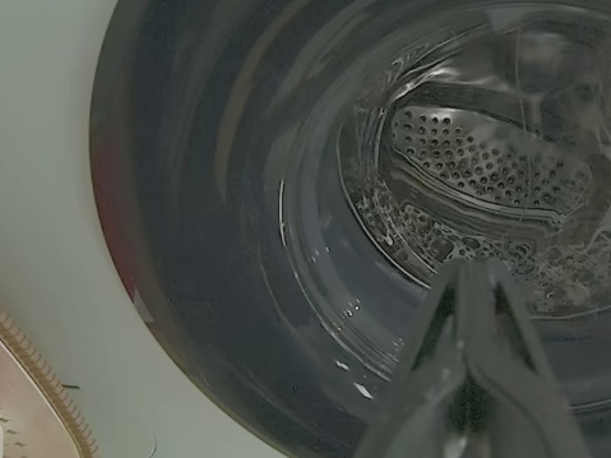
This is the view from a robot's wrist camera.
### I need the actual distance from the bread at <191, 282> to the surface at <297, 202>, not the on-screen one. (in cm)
I'd need a view that shows the bread, and this one doesn't.

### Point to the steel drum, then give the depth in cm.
<487, 166>, 39.4 cm

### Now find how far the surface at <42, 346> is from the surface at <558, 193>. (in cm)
43.4 cm

